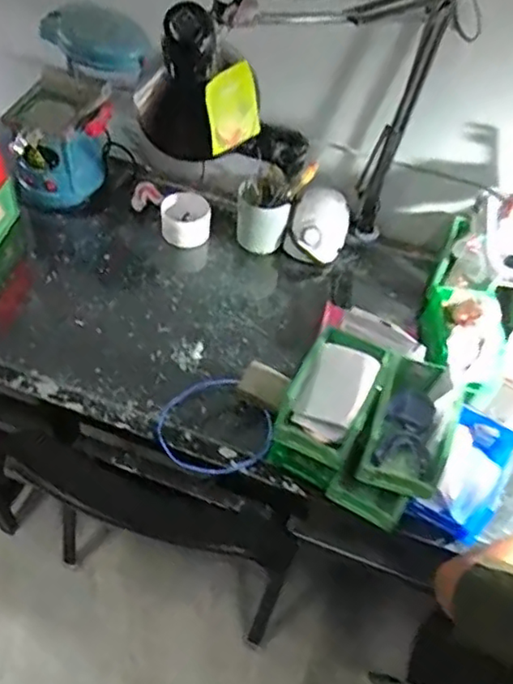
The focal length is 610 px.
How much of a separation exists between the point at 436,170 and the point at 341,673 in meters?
1.045

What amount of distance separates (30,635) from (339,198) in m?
1.182

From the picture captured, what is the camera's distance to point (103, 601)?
55.29 inches

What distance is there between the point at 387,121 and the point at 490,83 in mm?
160

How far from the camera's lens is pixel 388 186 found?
3.796 feet

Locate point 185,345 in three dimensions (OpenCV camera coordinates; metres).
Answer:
(-0.118, 0.008, 1.012)

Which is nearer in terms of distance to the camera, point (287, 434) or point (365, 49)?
point (287, 434)

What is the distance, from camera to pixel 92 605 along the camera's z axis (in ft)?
4.582

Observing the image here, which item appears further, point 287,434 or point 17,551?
point 17,551

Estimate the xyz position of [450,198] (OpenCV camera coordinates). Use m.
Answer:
(0.346, -0.252, 1.156)

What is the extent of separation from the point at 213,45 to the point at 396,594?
3.678 ft

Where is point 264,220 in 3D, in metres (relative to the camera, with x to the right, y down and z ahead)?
(0.012, -0.212, 1.120)

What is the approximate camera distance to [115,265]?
3.719 feet

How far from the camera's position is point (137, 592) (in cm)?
142.7

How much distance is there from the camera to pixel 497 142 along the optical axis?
1076mm

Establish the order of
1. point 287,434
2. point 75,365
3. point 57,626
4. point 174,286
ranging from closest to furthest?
point 287,434
point 75,365
point 174,286
point 57,626

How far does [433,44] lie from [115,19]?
0.519m

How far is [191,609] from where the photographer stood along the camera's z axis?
4.678ft

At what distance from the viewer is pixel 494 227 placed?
3.331ft

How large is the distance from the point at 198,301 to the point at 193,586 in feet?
2.527

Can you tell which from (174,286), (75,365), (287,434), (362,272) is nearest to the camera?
(287,434)

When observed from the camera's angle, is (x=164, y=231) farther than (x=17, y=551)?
No

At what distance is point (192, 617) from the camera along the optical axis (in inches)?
55.79
